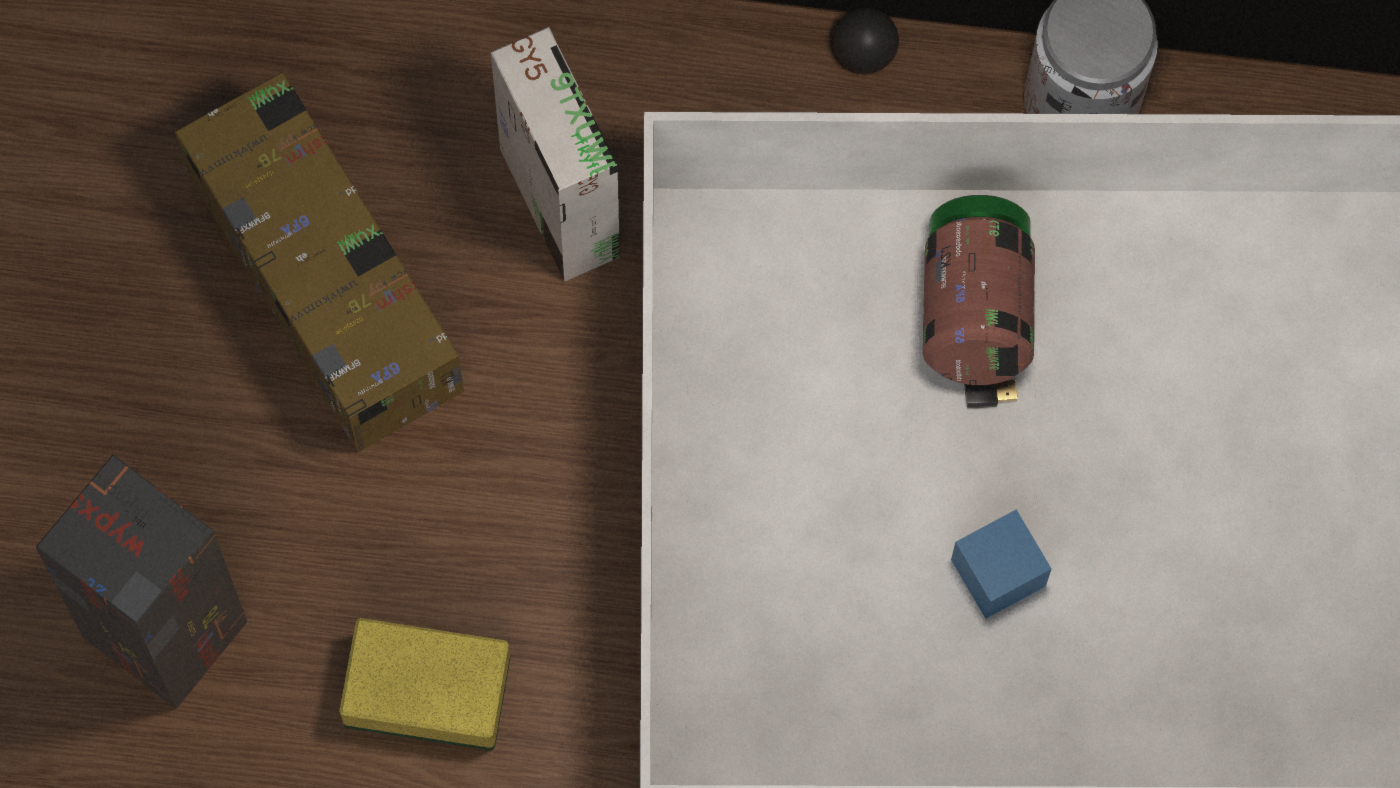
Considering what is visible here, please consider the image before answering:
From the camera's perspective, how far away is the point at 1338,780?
2.54m

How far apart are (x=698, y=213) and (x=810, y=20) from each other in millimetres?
143

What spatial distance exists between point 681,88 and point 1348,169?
15.88 inches

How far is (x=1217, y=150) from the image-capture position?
101.62 inches

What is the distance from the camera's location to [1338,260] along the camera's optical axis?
2637 mm

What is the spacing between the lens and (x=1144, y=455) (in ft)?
8.53

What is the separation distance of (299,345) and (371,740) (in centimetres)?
23.5

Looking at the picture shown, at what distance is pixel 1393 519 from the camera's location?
101.99 inches

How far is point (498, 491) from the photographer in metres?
2.59

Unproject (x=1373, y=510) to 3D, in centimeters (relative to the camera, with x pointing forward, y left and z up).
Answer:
(259.2, -39.7, -6.9)

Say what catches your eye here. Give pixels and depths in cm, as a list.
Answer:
- box (143,581): 236.3 cm

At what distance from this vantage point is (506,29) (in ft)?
8.79

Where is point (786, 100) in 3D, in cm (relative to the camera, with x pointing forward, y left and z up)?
(266.7, -5.2, 17.8)

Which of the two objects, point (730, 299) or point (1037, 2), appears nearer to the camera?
point (730, 299)

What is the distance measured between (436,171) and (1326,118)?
0.53m

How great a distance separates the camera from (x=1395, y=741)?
255.2 centimetres

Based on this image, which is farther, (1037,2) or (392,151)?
(1037,2)
